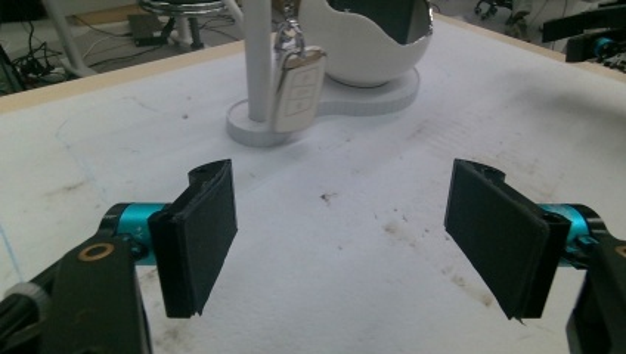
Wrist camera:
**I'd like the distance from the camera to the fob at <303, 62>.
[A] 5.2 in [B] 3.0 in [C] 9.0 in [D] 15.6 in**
C

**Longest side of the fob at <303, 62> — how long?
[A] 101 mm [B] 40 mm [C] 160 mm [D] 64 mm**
D

